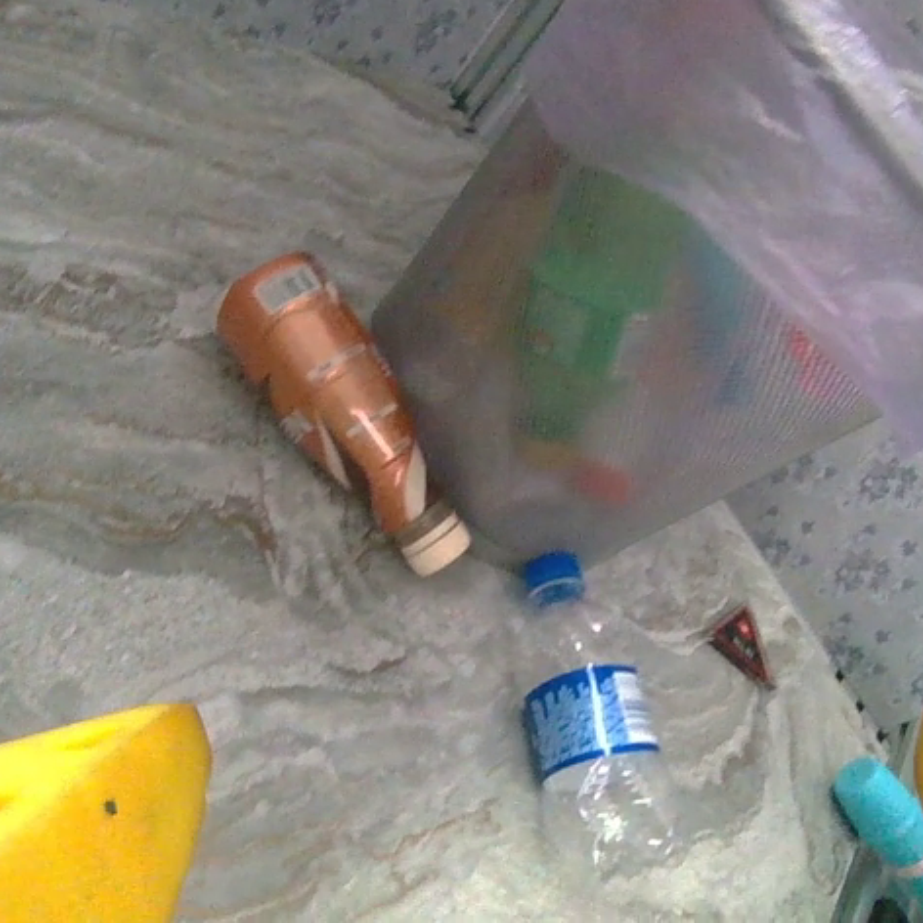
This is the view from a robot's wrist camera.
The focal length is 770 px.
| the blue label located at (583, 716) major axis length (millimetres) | 56 |
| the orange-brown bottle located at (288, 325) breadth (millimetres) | 53 |
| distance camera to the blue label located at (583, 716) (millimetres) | 348 |
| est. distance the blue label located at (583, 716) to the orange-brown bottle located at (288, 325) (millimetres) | 221 |
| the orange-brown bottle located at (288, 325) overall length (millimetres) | 161 |
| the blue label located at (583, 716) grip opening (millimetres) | 39 |
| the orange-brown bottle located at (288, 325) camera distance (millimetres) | 344 |
